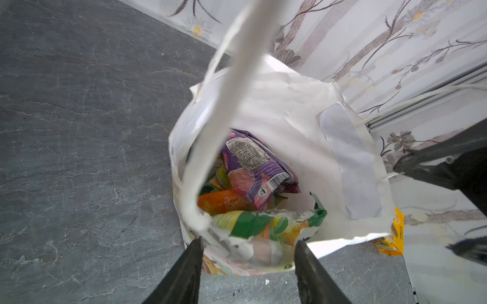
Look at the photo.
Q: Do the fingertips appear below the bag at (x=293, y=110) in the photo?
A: Yes.
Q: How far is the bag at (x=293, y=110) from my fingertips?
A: Around 188 mm to the bag.
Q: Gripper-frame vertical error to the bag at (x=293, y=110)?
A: It's 28 mm up in the gripper's frame.
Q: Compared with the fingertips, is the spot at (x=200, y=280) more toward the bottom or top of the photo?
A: The spot at (x=200, y=280) is nearer the bottom of the photo than the fingertips.
